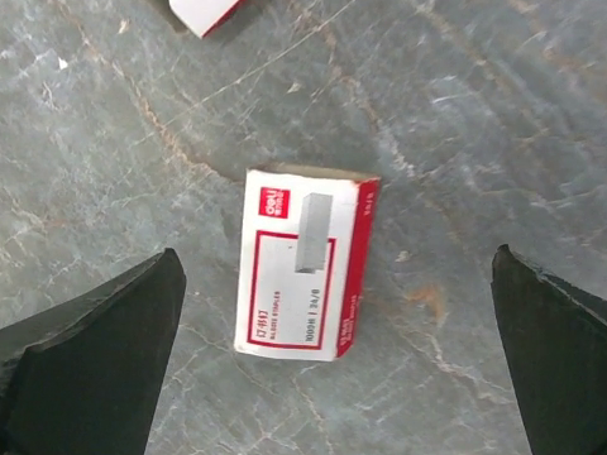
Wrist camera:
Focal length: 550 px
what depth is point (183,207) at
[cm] About 19.8 centimetres
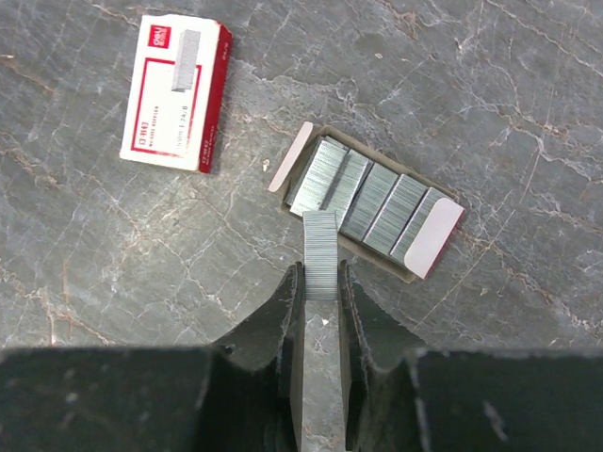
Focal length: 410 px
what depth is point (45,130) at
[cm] About 21.2 centimetres
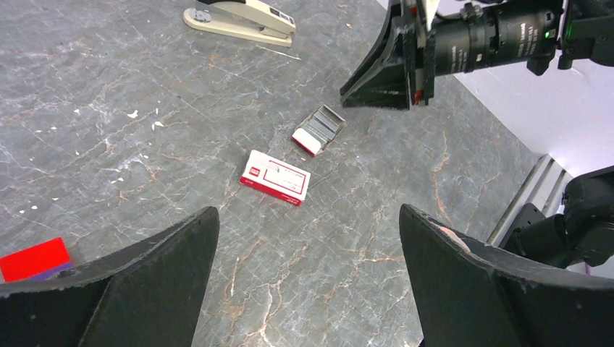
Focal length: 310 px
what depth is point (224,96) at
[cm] About 37.2 centimetres
